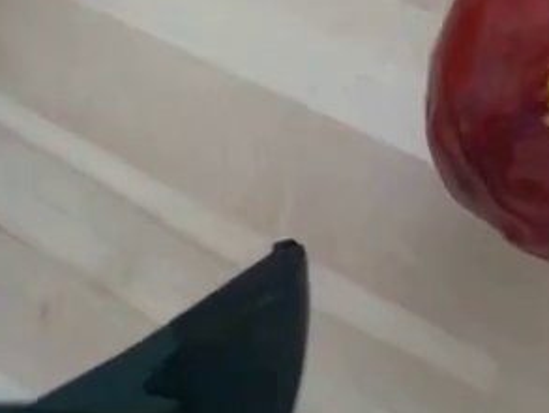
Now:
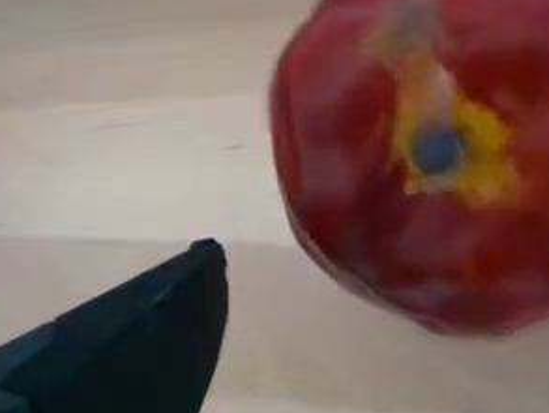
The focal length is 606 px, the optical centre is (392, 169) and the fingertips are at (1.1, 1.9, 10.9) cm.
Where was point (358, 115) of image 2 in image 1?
[538, 49]
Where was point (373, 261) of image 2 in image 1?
[499, 160]
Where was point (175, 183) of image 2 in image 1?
[280, 36]
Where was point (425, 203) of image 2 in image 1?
out of view
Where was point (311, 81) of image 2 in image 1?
[513, 11]
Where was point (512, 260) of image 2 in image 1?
out of view
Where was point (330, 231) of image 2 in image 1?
[474, 129]
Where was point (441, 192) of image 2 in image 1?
out of view
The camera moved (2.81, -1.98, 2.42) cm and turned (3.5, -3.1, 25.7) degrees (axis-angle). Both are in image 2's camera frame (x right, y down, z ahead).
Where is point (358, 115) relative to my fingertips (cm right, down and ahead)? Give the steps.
Same point in image 1: (538, 49)
Lens distortion: small
Corrected for the turn = (538, 49) rotated by (-3.5, 3.1, -25.7) degrees = (511, 26)
Disparity in x = 511 - 358 = 153 px
Pixels from centre = 511 - 392 = 119 px
Depth = (focal length × move right - pixels from centre × move ahead) / disparity = (606 × 2.81 - 119 × 2.42) / 153 = (1702.86 - 287.98) / 153 = 1414.88 / 153 = 9.2 cm
Right of the camera = (x - centre x) × depth / focal length = (358 - 392) × 9.2 / 606 = -0.5 cm
Down from the camera = (y - centre y) × depth / focal length = (115 - 169) × 9.2 / 606 = -0.8 cm
From the fingertips = (right, down, depth) - fingertips = (-0.5, -0.8, 9.2) - (1.1, 1.9, 10.9) = (-1.6, -2.7, -1.7) cm
Would the fingertips close on that exact spot? no
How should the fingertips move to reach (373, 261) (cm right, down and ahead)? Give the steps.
Same point in image 1: (499, 160)
Lens distortion: small
Corrected for the turn = (499, 160) rotated by (-3.5, 3.1, -25.7) degrees = (525, 143)
Disparity in x = 525 - 373 = 152 px
Pixels from centre = 525 - 392 = 133 px
Depth = (focal length × move right - pixels from centre × move ahead) / disparity = (606 × 2.81 - 133 × 2.42) / 152 = (1702.86 - 321.86) / 152 = 1381 / 152 = 9.1 cm
Right of the camera = (x - centre x) × depth / focal length = (373 - 392) × 9.1 / 606 = -0.3 cm
Down from the camera = (y - centre y) × depth / focal length = (261 - 169) × 9.1 / 606 = 1.4 cm
From the fingertips = (right, down, depth) - fingertips = (-0.3, 1.4, 9.1) - (1.1, 1.9, 10.9) = (-1.4, -0.5, -1.8) cm
Would the fingertips close on that exact spot? maybe
